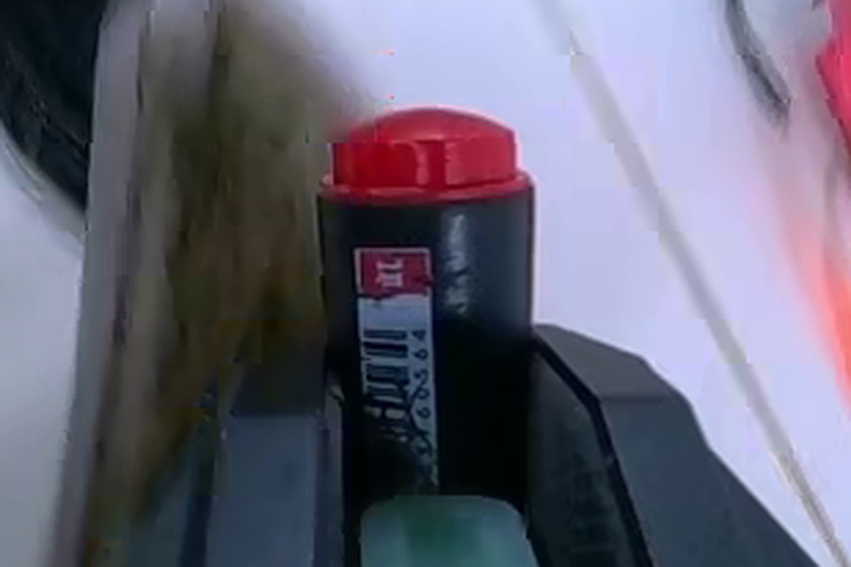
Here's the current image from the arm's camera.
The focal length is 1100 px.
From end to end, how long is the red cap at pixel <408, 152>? It's 1.6 cm long.
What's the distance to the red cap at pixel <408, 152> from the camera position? 8.9 cm.
